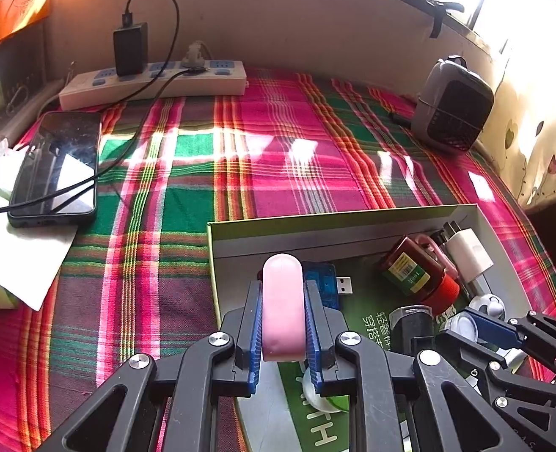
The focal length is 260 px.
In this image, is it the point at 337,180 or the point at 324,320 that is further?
the point at 337,180

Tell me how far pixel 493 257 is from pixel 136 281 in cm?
29.2

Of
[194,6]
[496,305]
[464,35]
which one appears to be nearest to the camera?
[496,305]

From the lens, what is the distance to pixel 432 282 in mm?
144

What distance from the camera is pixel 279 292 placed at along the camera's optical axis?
10.9 cm

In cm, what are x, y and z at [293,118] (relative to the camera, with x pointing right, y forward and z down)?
(1.7, 28.7, -12.5)

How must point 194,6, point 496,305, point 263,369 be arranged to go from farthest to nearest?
point 194,6 > point 496,305 > point 263,369

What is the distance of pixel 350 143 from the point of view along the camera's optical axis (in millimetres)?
275

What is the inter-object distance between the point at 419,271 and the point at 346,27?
41.7 centimetres

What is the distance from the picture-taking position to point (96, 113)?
219mm

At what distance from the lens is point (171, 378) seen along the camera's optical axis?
6.5 centimetres

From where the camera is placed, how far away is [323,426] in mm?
107

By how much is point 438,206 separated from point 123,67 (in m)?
0.381

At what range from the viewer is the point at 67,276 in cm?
12.7

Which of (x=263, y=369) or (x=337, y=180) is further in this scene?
(x=337, y=180)

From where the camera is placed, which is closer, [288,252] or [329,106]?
[288,252]

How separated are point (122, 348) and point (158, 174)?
135 mm

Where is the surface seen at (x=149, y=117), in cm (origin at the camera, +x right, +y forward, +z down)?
(-14.1, 24.2, -11.8)

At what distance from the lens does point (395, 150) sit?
0.294 meters

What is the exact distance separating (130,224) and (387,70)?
49.9 cm

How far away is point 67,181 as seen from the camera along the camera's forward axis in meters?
0.150

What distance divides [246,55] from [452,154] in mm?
373

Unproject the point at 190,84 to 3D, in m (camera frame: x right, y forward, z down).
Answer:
(-0.106, 0.269, -0.170)
